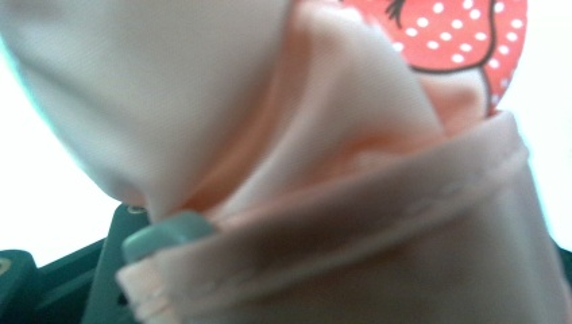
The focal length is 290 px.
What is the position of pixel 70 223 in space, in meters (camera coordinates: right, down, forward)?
(-0.214, 0.061, 0.288)

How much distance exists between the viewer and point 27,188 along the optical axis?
11.86 inches

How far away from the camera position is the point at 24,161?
309mm

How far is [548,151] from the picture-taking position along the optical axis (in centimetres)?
27.7

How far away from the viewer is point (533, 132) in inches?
11.12

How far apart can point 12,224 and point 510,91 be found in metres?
0.522

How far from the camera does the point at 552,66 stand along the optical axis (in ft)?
0.987

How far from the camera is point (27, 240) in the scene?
28.7 centimetres

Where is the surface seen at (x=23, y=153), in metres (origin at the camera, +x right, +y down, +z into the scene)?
(-0.282, -0.010, 0.311)

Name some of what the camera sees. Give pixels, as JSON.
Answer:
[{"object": "pink glove", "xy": [324, 168]}]

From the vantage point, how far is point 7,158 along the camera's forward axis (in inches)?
12.21

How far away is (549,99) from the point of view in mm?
291
